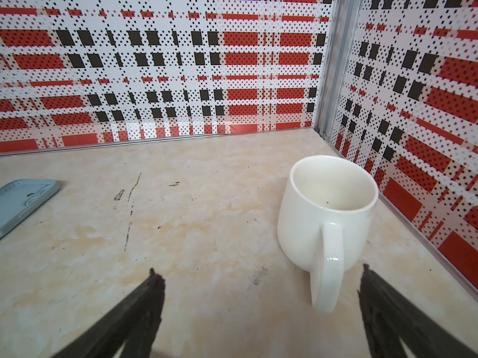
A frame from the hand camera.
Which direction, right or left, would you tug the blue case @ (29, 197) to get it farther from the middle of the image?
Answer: Left
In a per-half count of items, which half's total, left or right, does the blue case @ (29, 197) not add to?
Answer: Right
